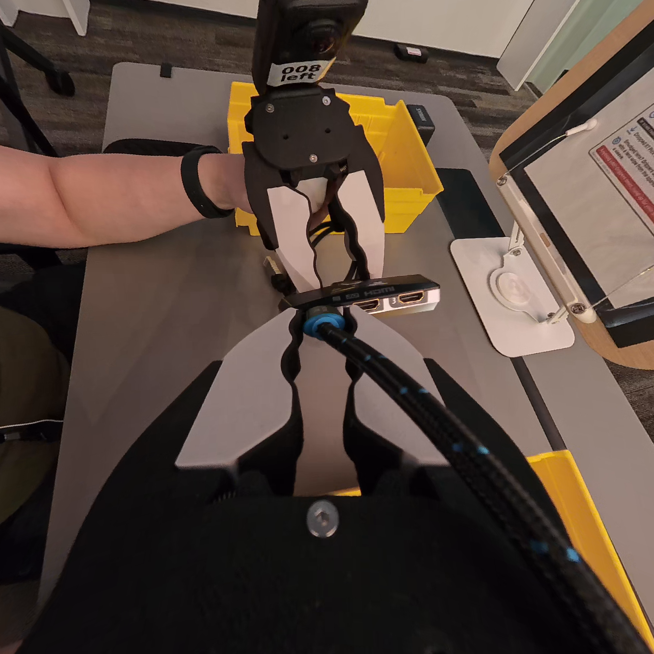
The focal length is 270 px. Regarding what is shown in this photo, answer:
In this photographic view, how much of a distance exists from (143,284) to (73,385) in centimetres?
13.9

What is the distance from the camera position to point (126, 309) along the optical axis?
0.345 m

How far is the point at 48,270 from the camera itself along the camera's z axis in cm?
47.9

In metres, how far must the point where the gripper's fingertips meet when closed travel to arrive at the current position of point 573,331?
0.529

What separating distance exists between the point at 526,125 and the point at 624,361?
1.023 feet

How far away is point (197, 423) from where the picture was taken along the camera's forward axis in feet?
0.238

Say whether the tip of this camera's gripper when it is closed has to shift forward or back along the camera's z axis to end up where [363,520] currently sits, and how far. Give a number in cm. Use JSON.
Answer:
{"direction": "back", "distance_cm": 9.5}

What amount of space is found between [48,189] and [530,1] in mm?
3845

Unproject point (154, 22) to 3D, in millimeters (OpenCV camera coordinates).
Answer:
(-1169, -2064, 1859)

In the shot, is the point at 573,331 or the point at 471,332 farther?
the point at 573,331

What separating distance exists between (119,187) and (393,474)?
0.379m

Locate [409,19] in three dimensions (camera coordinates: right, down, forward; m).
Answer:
(0.670, -2.507, 2.235)

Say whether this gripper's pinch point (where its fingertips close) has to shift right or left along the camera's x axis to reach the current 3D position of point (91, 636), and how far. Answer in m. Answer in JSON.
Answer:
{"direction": "left", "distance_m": 0.031}

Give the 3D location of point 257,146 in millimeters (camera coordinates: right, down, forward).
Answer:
(-46, -120, 182)

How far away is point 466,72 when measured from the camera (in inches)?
98.54

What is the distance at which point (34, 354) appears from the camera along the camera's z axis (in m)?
0.366

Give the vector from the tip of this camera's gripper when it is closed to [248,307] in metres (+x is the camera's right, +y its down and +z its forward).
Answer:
(-0.107, -0.020, 0.232)

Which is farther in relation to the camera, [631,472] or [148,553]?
[631,472]

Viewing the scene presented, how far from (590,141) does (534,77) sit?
3630 mm

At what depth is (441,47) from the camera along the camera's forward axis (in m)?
2.451

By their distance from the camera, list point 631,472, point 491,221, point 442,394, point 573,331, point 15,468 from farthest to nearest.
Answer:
point 491,221 > point 573,331 > point 631,472 > point 15,468 > point 442,394

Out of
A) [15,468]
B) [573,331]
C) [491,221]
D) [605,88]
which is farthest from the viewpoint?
[491,221]

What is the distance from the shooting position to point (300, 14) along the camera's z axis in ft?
0.384

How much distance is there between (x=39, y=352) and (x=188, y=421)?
1.529ft

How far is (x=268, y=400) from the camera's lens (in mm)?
79

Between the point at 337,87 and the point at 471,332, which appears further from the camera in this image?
the point at 337,87

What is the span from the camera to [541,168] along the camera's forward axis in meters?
0.340
